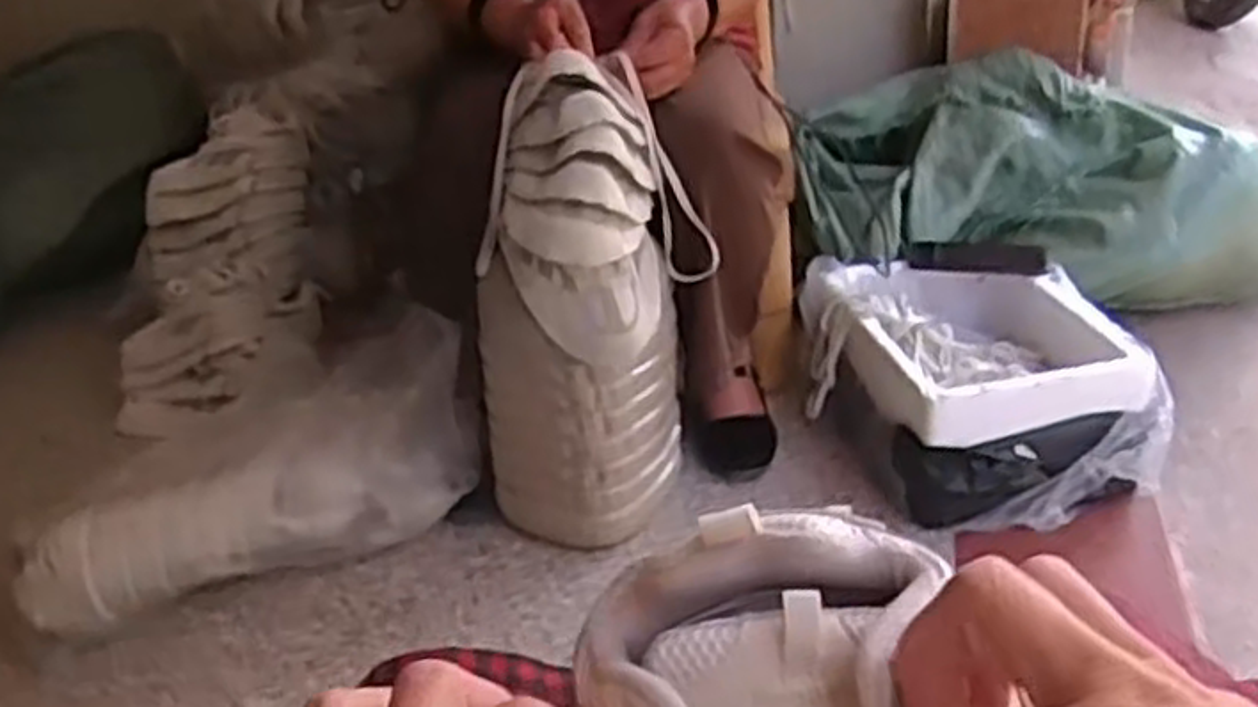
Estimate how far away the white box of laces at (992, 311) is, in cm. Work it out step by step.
Opposite edges: (835, 352), (1151, 352)
Physical size ≈ 36.4 cm
Apparent size = 1151 - 835 = 316 px
Focal length ≈ 1190 px
Depth = focal length * physical size / apparent size = 1190 * 36.4 / 316 = 137.1 cm
